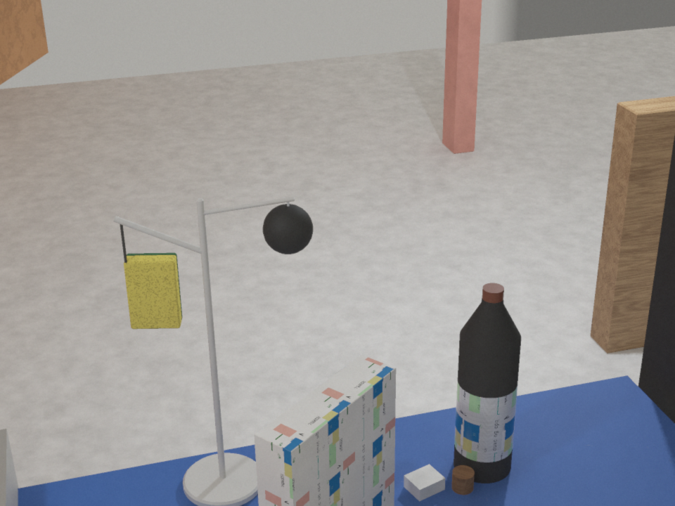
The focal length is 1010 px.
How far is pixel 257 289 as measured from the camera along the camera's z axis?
10.935 ft

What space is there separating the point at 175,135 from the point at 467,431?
3.422 meters

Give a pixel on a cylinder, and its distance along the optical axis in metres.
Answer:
[463,480], 1.475 metres

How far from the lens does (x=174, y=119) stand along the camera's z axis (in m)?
4.861

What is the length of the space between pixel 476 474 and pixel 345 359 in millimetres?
1451

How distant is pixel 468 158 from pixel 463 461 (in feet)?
9.712

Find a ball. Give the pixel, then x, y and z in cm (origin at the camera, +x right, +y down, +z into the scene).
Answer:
[287, 229], at (-6.4, -3.0, 129.2)

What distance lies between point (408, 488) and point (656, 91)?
13.581 feet

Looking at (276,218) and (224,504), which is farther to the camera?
(224,504)

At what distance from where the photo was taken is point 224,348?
300.5 centimetres

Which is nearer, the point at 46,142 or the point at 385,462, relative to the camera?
the point at 385,462

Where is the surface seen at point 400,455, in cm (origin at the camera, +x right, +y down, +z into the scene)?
(9.8, 31.6, 157.3)

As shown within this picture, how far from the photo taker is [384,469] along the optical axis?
1335 mm

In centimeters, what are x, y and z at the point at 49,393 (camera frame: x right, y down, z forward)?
(-80.4, 39.4, 280.8)

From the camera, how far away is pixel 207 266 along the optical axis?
1345 mm

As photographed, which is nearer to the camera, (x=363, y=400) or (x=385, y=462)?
(x=363, y=400)

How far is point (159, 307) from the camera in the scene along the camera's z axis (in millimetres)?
1375

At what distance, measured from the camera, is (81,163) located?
14.329ft

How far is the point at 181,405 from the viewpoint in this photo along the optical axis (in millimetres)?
2752
